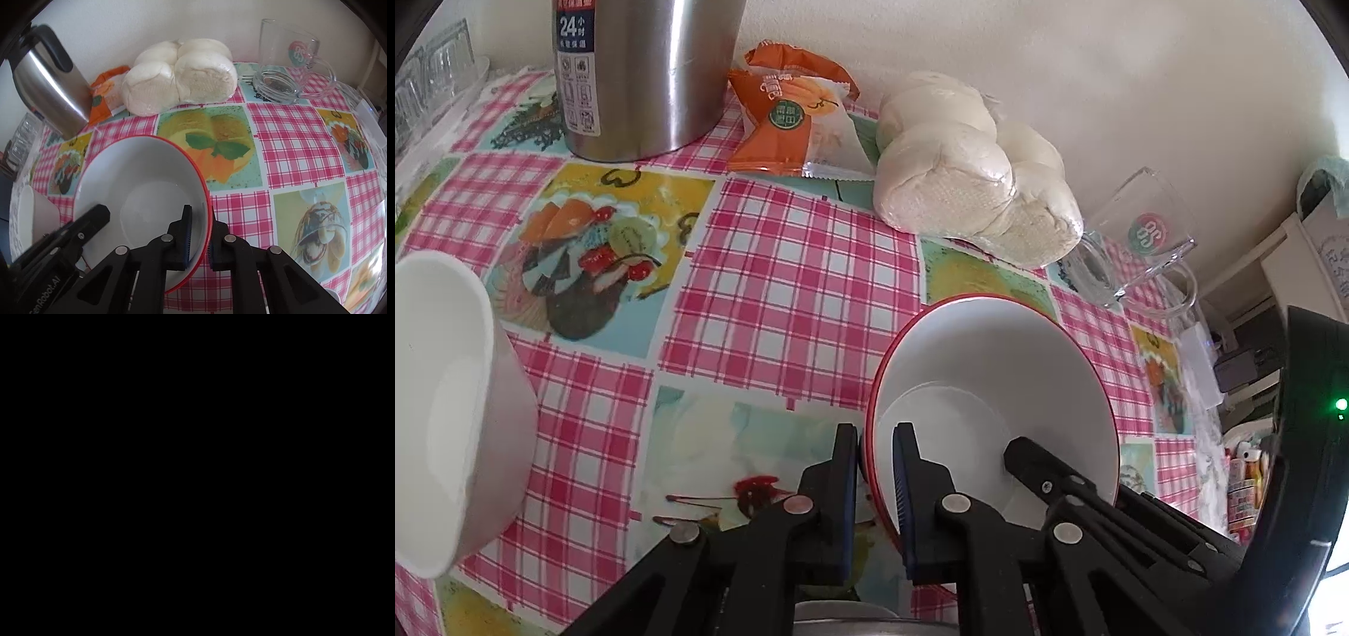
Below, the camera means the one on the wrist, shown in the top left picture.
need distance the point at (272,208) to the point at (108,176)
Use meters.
0.157

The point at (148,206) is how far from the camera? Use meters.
0.139

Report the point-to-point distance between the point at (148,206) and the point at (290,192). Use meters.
0.144

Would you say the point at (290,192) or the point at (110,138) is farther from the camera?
point at (110,138)

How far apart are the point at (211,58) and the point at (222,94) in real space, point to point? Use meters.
0.050

